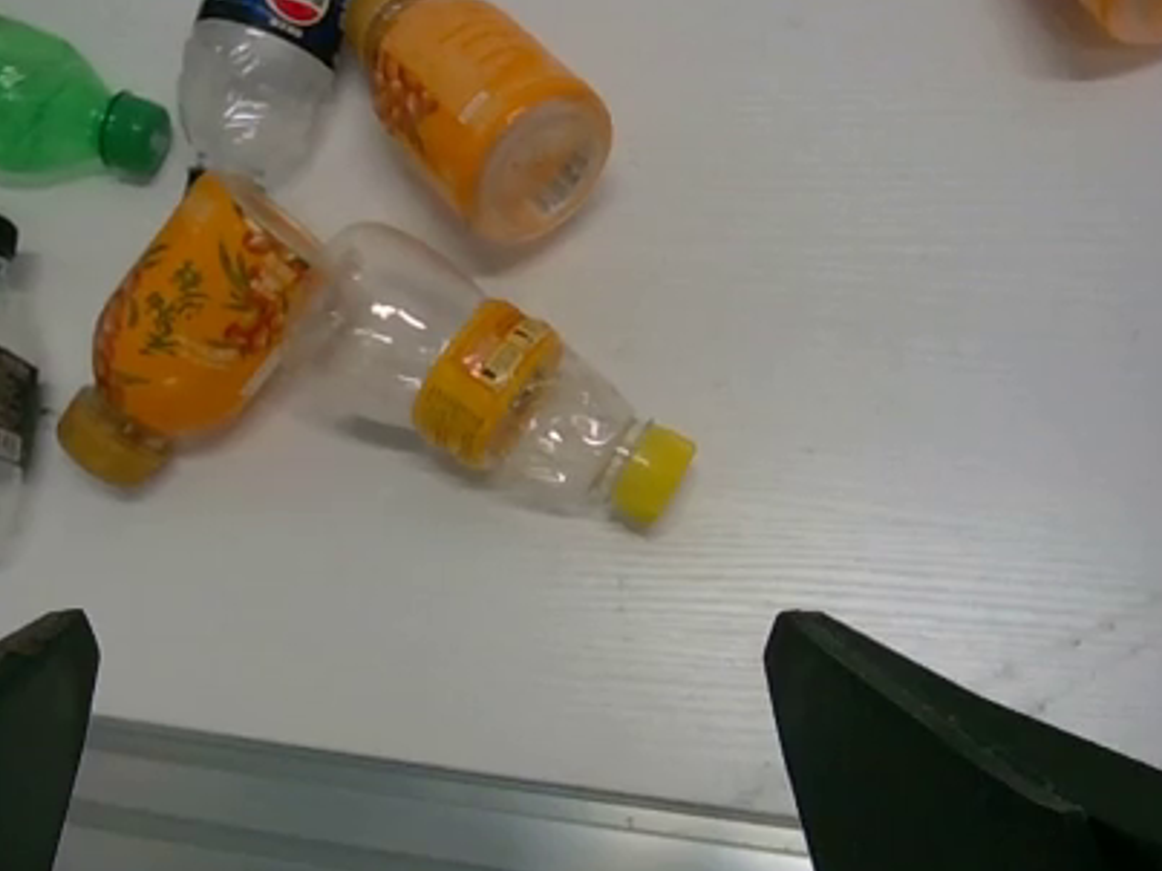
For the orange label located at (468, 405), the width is 31mm.
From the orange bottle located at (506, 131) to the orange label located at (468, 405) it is 91mm.
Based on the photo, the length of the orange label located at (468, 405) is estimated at 52mm.
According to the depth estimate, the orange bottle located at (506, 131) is 373mm from the camera.
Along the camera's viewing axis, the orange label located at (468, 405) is 378mm out.
